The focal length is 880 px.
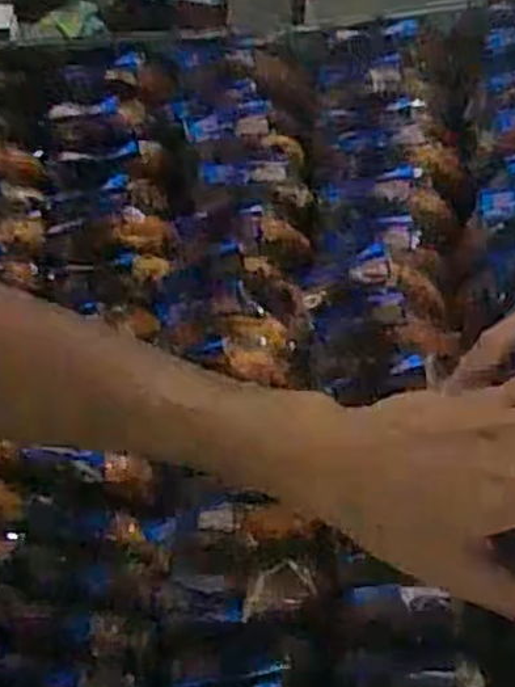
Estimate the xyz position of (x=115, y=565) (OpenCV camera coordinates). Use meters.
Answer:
(-0.079, 0.125, 0.490)

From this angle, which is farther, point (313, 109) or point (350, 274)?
point (313, 109)

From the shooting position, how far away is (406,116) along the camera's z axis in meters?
0.517

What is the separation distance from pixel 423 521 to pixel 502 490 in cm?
3.9

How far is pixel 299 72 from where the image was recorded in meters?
0.541

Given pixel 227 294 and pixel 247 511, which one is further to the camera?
pixel 227 294

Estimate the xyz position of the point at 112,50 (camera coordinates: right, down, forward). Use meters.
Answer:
(-0.090, -0.182, 0.561)

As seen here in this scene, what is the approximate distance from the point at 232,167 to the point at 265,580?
248 mm

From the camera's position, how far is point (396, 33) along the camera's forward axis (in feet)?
1.730

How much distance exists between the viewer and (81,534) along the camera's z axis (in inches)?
19.69

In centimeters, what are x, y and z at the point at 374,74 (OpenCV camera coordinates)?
(7.0, -15.9, 52.8)

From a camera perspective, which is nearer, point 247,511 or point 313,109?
point 247,511

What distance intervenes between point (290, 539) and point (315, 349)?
106mm

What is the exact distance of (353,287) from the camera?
0.487 metres

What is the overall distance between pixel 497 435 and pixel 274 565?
14.1 cm

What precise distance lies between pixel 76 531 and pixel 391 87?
1.042 feet

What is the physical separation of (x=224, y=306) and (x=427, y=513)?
7.14 inches

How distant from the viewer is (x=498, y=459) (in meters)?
0.400

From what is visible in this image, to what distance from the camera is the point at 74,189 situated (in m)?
0.560

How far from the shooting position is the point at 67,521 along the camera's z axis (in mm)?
504

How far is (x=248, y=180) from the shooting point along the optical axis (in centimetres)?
54.2
